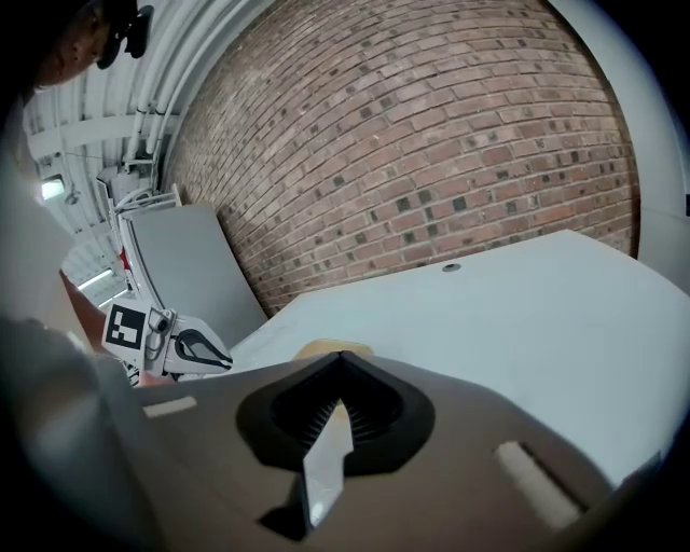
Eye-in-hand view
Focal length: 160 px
camera-to-surface at <380, 261> minus camera-to-box at <325, 348>?
Options: 32 centimeters | 7 centimeters | 20 centimeters | 12 centimeters
Answer: 32 centimeters
Checking: how far is the surface at <326, 152> from my camera right now?
Options: 36 centimeters | 53 centimeters
Answer: 53 centimeters
When you look at this picture and think about how far things are from the camera, which would you say is nearer, the surface at <318, 347> or the surface at <291, 267>?
Options: the surface at <318, 347> | the surface at <291, 267>
Answer: the surface at <318, 347>
